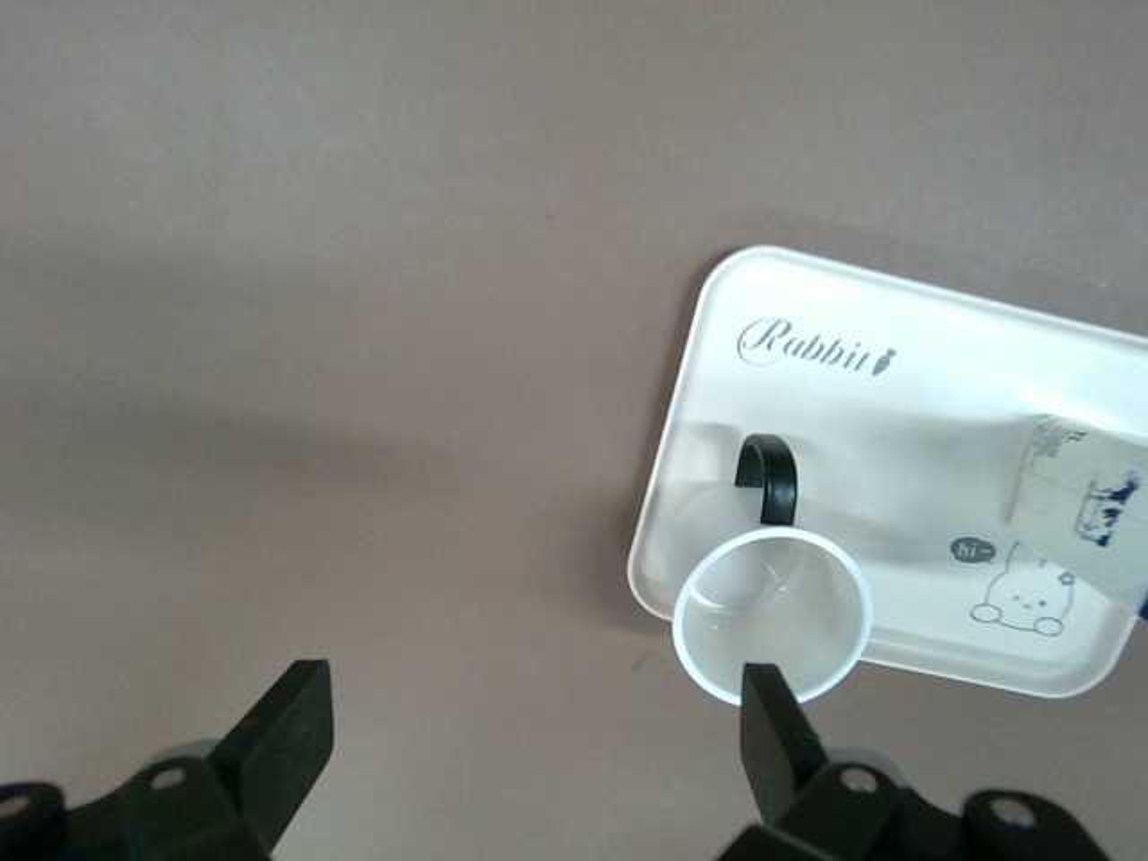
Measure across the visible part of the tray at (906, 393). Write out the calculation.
True span ≈ 22.4 cm
Edges: (867, 659), (945, 290)
Span in pixels = √((945 - 867)² + (659 - 290)²) = 377 px
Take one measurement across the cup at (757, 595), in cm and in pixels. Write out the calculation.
True span ≈ 11.9 cm
Edges: (699, 496), (817, 695)
Span in pixels = √((817 - 699)² + (695 - 496)²) = 231 px
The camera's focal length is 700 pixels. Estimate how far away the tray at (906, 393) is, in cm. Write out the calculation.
Distance from the camera = focal length × true span / span in pixels = 700 × 22.4 / 377 = 41.6 cm
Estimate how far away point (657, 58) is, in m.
0.349
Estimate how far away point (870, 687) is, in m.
0.440
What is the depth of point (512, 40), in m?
0.347
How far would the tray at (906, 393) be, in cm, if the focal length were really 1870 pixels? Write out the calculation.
Distance from the camera = focal length × true span / span in pixels = 1870 × 22.4 / 377 = 111.1 cm
